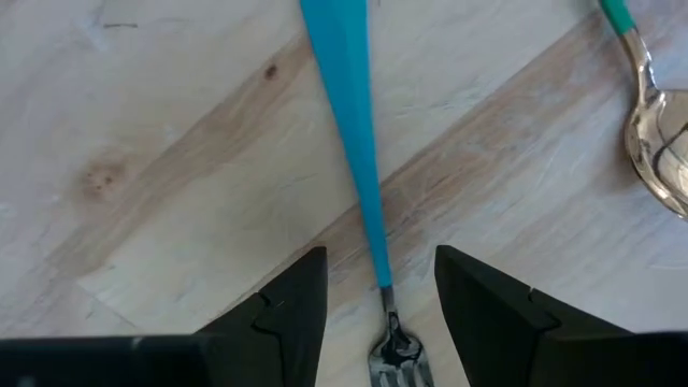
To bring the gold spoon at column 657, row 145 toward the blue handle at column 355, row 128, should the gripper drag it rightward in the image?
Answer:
no
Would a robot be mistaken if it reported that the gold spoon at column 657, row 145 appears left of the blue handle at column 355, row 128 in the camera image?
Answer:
yes
